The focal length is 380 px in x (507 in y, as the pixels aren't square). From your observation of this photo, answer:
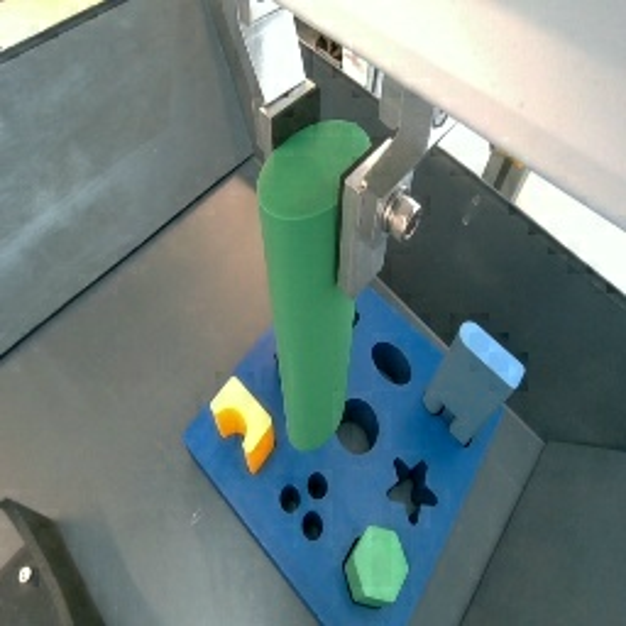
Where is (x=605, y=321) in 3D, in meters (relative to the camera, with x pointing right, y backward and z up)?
(0.275, -0.347, -0.006)

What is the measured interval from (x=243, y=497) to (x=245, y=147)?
1.318 ft

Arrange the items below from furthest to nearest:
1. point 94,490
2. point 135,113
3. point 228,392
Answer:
point 135,113
point 94,490
point 228,392

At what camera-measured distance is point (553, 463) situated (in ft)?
1.320

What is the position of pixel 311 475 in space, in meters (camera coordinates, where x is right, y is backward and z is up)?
(0.006, -0.359, -0.115)

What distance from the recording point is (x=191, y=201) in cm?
54.8

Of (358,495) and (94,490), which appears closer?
(358,495)

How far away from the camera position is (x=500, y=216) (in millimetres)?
382

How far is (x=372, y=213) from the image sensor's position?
0.358 ft

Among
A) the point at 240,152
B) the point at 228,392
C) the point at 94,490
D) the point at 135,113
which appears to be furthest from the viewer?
the point at 240,152

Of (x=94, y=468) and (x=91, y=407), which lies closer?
(x=94, y=468)

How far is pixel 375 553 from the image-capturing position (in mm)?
284

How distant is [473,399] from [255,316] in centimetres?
26.2

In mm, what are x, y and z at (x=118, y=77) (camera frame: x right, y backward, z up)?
(-244, -492, 230)

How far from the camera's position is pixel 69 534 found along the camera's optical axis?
1.219 ft

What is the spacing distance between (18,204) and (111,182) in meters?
0.102

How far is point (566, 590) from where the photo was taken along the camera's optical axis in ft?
1.050

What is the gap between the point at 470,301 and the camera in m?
0.436

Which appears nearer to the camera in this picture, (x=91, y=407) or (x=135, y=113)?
(x=91, y=407)

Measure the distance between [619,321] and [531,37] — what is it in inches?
14.88

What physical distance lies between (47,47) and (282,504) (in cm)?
48.0

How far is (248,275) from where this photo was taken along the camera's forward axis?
1.655 feet

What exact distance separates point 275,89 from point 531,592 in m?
0.381
